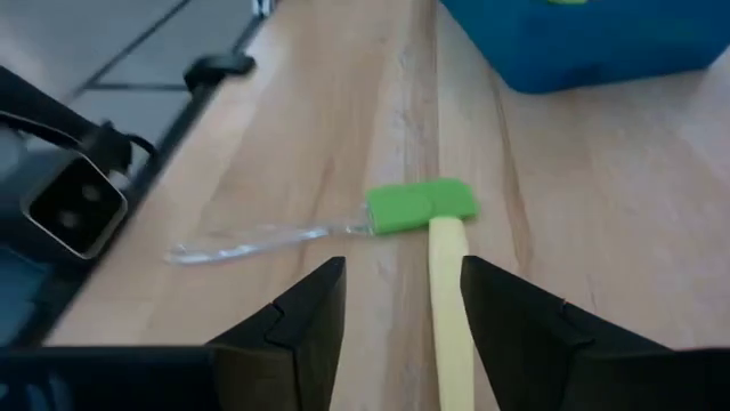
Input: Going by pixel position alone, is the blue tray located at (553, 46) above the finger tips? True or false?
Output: True.
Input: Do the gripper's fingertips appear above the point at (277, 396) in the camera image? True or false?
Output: True.
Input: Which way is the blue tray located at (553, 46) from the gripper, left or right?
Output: right
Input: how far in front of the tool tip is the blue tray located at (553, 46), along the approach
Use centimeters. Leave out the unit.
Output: 17.1
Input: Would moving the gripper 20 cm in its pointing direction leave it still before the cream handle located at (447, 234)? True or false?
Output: False.
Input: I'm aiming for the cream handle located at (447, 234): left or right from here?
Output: right
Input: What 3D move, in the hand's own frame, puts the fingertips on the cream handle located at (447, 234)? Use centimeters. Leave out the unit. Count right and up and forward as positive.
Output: [3.2, -2.7, 8.0]
